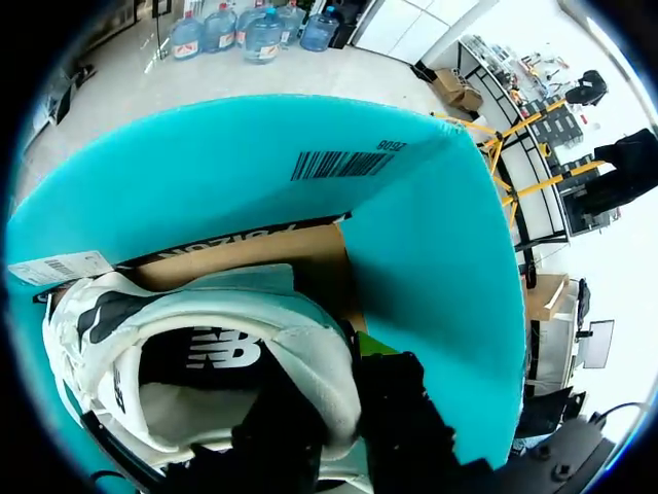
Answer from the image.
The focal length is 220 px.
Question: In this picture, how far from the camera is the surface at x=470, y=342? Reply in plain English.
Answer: Somewhere near 9.1 centimeters.

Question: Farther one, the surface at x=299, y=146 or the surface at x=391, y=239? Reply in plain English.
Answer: The surface at x=391, y=239, I'd say.

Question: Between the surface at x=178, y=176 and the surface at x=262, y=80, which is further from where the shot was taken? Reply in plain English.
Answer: The farther one is the surface at x=262, y=80.

